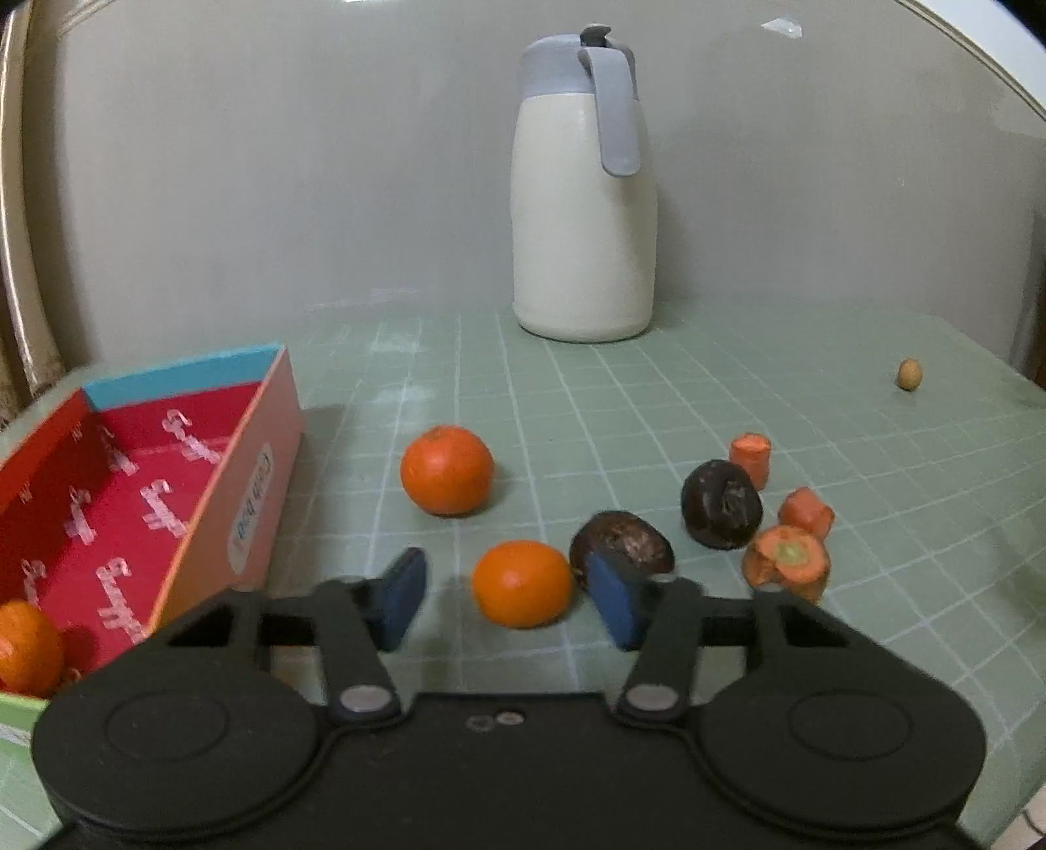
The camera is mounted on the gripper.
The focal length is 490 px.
Prompt: Is the orange at 521,582's width under 50 mm? Answer in JSON.
Response: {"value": true}

